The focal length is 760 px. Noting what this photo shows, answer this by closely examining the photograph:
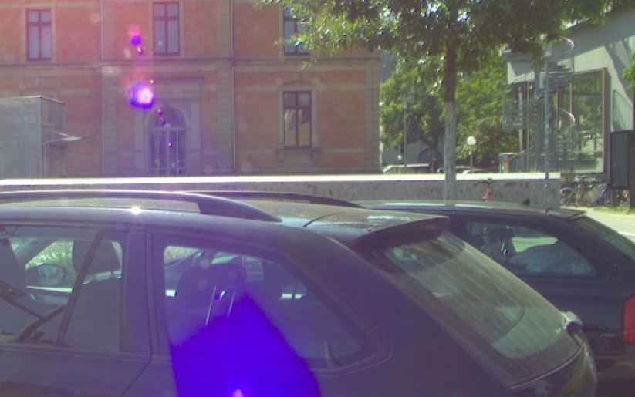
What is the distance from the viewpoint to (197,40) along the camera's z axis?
114 ft

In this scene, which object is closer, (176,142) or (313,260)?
(313,260)

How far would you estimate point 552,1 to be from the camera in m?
6.87

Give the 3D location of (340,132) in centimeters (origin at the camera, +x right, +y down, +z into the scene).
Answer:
(95, -297, 3663)

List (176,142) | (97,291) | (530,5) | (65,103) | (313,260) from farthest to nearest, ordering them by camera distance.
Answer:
(176,142) → (65,103) → (530,5) → (97,291) → (313,260)

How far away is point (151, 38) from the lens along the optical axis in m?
34.6

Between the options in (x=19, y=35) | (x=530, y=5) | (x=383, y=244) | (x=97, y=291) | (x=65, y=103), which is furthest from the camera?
(x=19, y=35)

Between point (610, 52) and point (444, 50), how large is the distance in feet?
92.1

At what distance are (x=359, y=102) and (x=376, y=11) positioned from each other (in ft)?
95.9

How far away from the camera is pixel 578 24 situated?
27.6ft

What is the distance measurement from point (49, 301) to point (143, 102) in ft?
103

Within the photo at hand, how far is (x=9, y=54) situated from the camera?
34.4 m

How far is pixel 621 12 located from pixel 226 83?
95.1 ft

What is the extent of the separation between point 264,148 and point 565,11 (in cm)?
2950

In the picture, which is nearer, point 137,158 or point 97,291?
point 97,291

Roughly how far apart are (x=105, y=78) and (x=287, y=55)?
8703 mm

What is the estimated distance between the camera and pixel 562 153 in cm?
3346

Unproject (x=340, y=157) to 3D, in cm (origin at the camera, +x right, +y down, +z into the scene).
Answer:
(96, -186, 3664)

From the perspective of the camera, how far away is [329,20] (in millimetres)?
8181

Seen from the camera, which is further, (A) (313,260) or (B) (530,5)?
(B) (530,5)

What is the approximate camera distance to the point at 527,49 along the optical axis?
752 cm

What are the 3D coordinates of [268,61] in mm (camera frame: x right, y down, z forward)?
(-2373, -6219, 35840)

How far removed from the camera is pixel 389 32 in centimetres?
835
